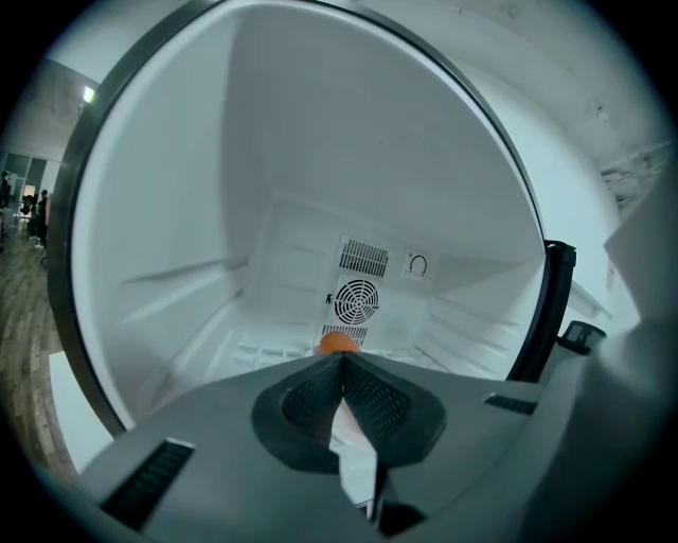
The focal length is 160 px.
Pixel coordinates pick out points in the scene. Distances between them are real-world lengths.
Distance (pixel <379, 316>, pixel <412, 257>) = 13 centimetres
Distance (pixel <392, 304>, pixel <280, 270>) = 22 centimetres
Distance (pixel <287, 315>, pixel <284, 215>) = 15 centimetres
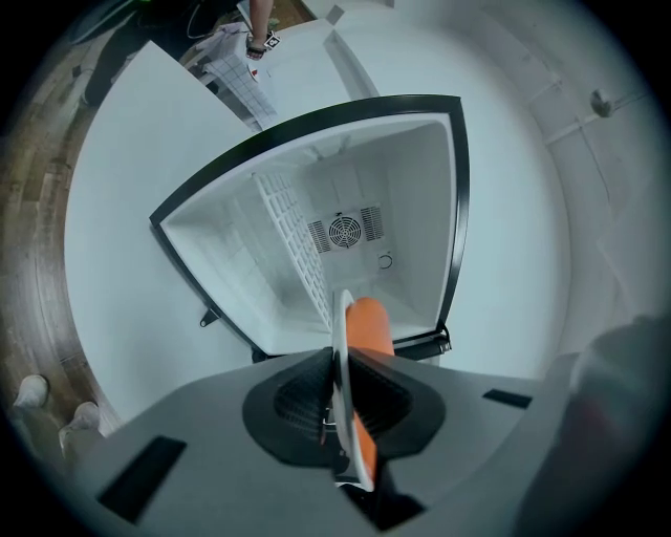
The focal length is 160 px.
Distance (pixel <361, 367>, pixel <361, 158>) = 38 centimetres
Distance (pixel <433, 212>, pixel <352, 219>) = 21 centimetres
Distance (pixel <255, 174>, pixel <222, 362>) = 37 centimetres
